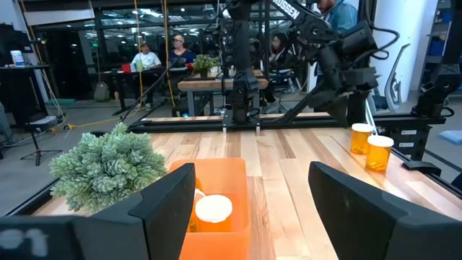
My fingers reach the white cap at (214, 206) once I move 3.4 centimetres to the left, 13.0 centimetres down and 14.6 centimetres forward.
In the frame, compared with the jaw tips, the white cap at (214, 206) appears lower.
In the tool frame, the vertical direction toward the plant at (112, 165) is down.
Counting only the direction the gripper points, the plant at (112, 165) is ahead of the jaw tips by 17.9 centimetres.
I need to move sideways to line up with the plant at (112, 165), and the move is 17.0 centimetres to the left.
